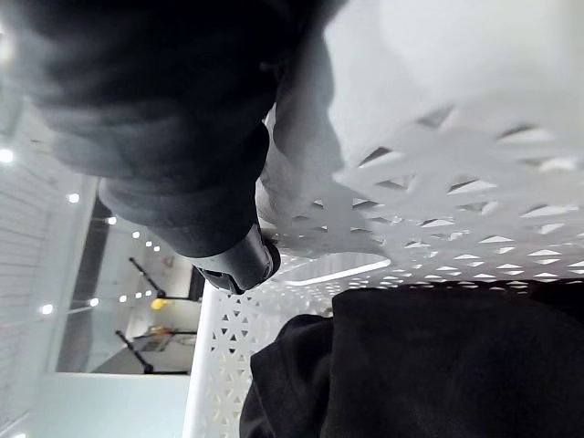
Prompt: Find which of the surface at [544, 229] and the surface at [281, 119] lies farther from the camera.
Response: The surface at [544, 229]

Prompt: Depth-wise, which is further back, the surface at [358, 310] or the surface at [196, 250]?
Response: The surface at [358, 310]

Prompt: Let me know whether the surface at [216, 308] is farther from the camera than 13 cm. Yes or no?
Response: Yes

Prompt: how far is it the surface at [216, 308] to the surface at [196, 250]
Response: Around 17.5 cm

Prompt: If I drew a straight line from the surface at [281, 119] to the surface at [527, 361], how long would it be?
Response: Around 12.3 cm

